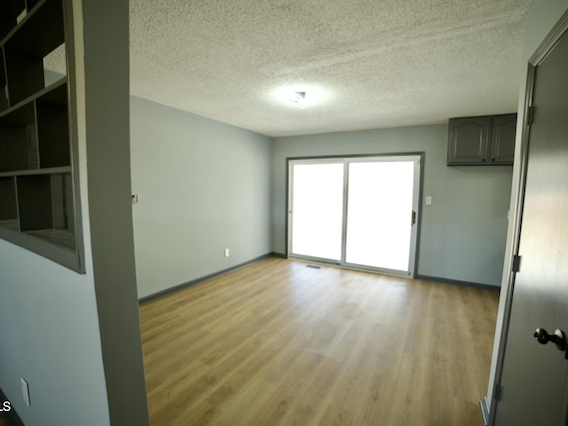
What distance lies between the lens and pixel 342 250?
4655mm

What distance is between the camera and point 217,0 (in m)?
1.38

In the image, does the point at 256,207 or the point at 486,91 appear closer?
the point at 486,91

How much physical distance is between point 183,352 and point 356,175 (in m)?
3.62

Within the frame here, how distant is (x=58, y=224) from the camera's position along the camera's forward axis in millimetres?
1747

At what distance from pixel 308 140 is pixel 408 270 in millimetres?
2934

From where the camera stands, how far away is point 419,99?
8.93ft

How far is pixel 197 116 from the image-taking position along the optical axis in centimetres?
365

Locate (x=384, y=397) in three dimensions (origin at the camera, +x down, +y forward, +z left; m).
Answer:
(1.30, 1.74, -0.72)

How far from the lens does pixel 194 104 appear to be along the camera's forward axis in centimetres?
318

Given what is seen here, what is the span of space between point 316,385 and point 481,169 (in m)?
3.59

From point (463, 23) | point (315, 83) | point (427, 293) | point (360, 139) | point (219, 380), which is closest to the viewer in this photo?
point (463, 23)

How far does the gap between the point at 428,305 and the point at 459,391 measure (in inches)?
56.7

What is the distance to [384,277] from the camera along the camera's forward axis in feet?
13.5

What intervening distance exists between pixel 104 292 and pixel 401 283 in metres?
3.95

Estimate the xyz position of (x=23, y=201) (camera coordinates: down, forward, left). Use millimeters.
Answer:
(-59, 1329, 1287)

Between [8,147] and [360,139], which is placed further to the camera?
[360,139]

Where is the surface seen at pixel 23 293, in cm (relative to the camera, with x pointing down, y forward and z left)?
(40, 133, 129)

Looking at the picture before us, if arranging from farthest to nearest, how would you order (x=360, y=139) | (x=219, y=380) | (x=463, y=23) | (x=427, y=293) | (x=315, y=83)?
(x=360, y=139), (x=427, y=293), (x=315, y=83), (x=219, y=380), (x=463, y=23)

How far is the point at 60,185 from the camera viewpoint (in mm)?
2069

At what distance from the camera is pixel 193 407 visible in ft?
5.62

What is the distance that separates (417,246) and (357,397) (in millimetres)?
2890

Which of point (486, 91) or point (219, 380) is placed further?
point (486, 91)
